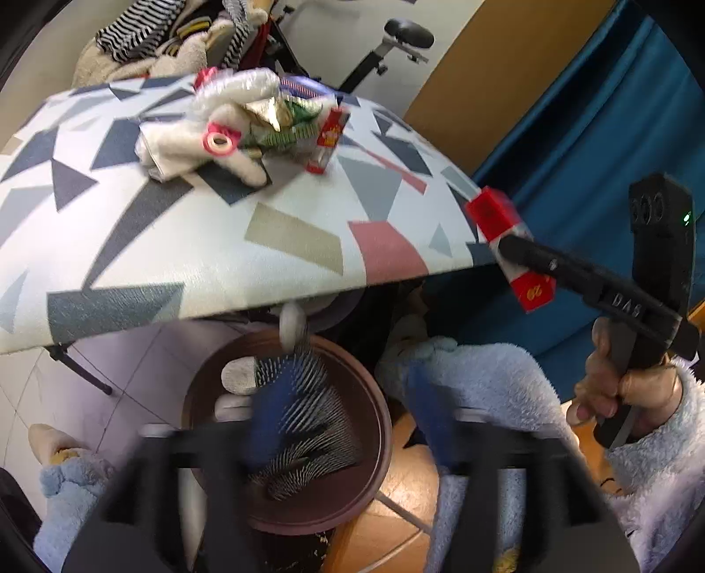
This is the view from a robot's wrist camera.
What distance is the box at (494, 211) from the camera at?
15.5 centimeters
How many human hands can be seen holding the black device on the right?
One hand is holding it.
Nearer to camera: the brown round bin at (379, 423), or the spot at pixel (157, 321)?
the spot at pixel (157, 321)
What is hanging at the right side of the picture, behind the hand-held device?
It is a blue curtain.
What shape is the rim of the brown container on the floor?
The rim is round.
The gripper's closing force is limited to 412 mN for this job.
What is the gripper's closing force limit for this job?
The closing force limit is 412 mN.
